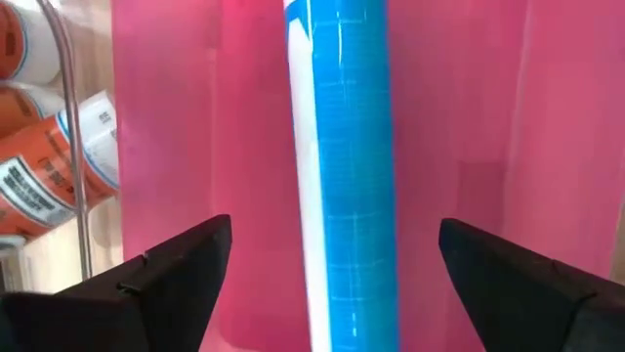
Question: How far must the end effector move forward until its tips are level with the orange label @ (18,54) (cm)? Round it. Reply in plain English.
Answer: 9 cm.

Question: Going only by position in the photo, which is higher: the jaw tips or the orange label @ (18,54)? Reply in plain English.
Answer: In the photo, the orange label @ (18,54) appears higher than the jaw tips.

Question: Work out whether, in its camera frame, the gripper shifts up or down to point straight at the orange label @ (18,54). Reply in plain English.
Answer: Shift up, then it points at the orange label @ (18,54).

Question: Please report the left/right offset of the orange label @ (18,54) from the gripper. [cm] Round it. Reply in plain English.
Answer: About 18 cm left, I think.

